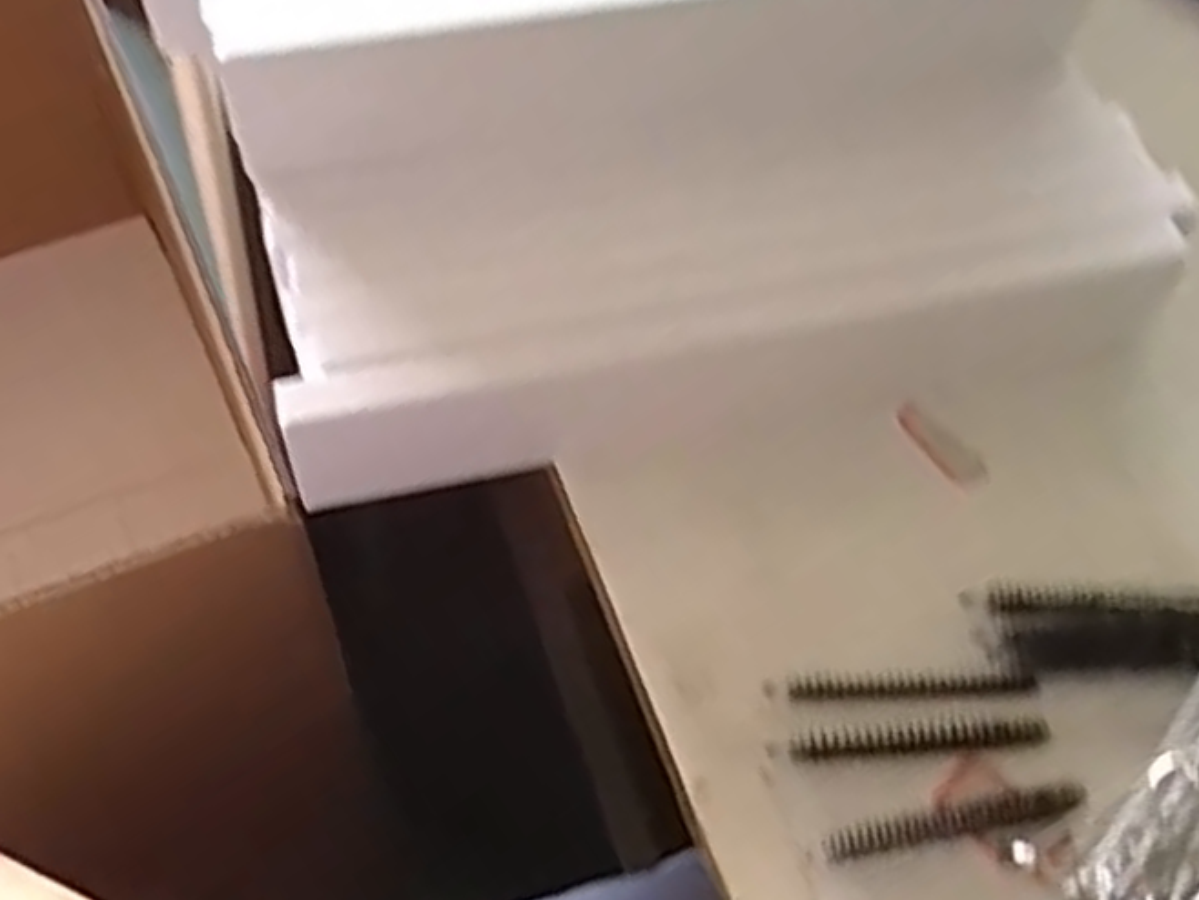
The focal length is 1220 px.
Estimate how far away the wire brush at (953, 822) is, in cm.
36.1
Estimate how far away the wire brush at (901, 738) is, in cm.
38.0
